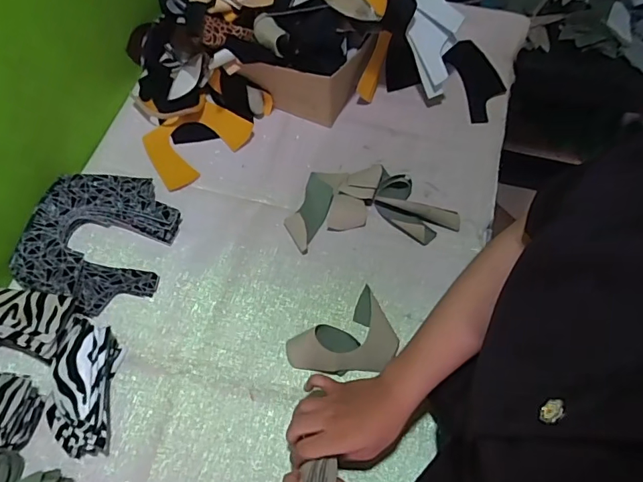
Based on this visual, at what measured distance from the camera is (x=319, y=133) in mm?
762

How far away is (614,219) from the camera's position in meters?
0.265

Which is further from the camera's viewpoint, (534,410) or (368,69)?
(368,69)

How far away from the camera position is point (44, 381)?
1.909 ft

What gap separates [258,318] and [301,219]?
146mm

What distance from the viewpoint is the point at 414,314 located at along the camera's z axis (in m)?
0.622

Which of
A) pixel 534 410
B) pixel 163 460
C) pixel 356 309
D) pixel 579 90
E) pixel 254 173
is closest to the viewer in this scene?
pixel 534 410

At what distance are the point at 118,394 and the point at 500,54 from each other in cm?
82.7

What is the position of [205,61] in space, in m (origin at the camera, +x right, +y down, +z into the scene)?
(-0.182, -0.282, 0.753)

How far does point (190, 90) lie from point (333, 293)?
0.398 m

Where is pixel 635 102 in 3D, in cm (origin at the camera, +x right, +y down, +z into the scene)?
(67.1, -29.6, 102.8)

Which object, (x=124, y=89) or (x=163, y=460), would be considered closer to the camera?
(x=163, y=460)

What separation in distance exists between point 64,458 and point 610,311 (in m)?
0.564

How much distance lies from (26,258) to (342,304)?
1.369ft

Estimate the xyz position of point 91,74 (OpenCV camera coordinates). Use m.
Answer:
(-0.346, -0.250, 0.719)

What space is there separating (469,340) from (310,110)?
45.6cm

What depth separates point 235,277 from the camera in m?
0.644

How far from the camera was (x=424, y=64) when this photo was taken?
2.461ft

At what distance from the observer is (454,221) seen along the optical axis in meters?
0.678

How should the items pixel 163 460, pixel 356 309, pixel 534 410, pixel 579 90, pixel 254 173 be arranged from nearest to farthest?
1. pixel 534 410
2. pixel 163 460
3. pixel 356 309
4. pixel 254 173
5. pixel 579 90

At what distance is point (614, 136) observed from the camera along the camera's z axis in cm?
134.2

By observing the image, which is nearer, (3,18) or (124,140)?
(3,18)

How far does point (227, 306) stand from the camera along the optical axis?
62.5 cm
